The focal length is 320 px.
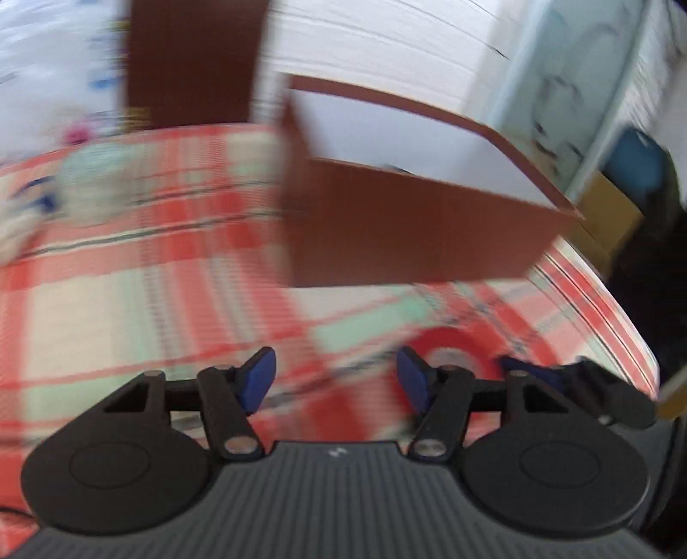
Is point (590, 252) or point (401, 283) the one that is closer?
point (401, 283)

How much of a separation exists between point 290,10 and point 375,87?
0.218m

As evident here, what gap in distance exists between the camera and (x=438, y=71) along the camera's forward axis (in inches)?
20.81

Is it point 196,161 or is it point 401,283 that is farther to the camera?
point 196,161

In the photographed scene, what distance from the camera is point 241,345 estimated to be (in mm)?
189

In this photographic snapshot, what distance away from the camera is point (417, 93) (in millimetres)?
555

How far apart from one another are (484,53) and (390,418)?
2.426 feet

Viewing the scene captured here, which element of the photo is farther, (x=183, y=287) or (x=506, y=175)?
(x=506, y=175)

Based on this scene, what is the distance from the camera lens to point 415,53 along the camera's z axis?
0.482m

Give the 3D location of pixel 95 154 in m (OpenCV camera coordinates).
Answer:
(-0.237, -0.122, 0.235)

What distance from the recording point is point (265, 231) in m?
0.266

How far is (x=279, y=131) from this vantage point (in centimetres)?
28.1

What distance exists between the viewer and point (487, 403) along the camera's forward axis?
0.085 metres

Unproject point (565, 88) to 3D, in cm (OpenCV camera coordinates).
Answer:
(71.9, -58.7, 67.0)

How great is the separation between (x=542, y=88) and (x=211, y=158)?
87.9 cm

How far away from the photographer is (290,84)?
10.53 inches

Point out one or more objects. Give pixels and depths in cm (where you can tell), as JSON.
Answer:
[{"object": "brown box", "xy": [412, 232], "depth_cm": 20.4}, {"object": "red roll", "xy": [455, 348]}]

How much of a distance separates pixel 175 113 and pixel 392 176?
1.223 ft
